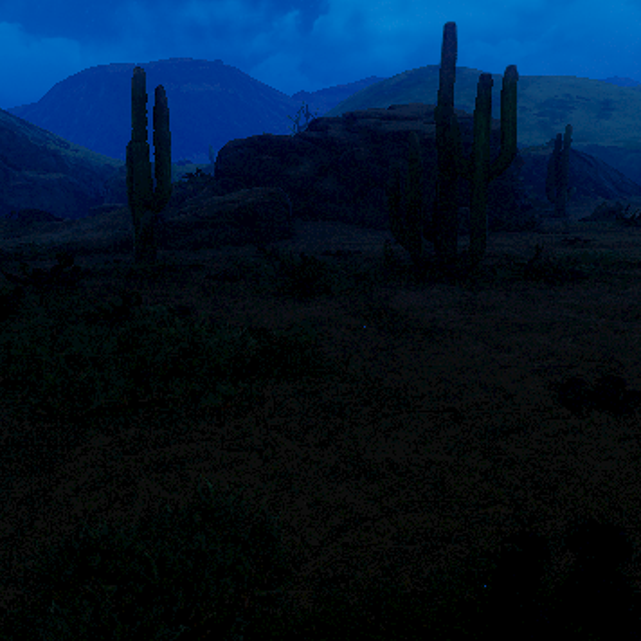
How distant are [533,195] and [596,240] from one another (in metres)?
21.4

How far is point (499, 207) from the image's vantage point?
21.4 m

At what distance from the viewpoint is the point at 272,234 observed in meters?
17.1

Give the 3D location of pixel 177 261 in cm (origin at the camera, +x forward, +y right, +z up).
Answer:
(1176, -302, 121)

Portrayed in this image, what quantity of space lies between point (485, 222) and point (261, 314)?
4.43 m

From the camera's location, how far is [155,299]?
8321 mm

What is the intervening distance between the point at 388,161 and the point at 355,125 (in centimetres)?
345

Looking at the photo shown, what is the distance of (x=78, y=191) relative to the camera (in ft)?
149

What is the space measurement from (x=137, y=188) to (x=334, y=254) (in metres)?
4.70

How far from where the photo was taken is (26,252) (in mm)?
15057

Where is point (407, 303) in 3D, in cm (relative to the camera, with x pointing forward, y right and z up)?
(763, 107, 21)

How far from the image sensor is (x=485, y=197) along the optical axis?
958 centimetres

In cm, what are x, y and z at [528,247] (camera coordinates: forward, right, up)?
(1334, 441, 155)

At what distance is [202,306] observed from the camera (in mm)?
7684

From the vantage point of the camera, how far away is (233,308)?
24.8 feet

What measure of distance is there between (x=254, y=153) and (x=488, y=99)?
577 inches

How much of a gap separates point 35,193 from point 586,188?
1459 inches

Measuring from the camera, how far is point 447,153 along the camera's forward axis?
9.92 metres
